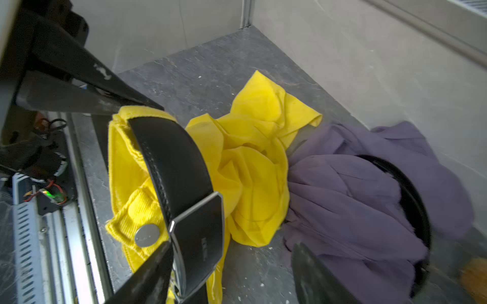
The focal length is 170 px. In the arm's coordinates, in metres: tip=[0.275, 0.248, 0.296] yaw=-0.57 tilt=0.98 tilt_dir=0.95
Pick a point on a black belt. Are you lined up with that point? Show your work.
Black belt: at (174, 163)
Spot straight below the gripper: (225, 253)
Gap right in the image ≈ -0.041 m
Gap up in the image ≈ 0.046 m
Image right, in the arm's axes = (cos(yaw), sin(yaw)) = (cos(-0.57), sin(-0.57)) = (0.842, -0.540)
Image up, in the arm's axes = (-sin(yaw), cos(yaw)) = (0.540, 0.842)
Move = gap right × image right + gap up × image up = -0.041 × (0.842, -0.540) + 0.046 × (0.540, 0.842) = (-0.010, 0.061) m
New position = tip + move = (0.275, 0.248) + (-0.010, 0.061) = (0.265, 0.309) m
Length of the move = √((-0.010)² + 0.061²) = 0.062 m
Lined up (within 0.02 m)? 0.062 ≥ 0.02, so no
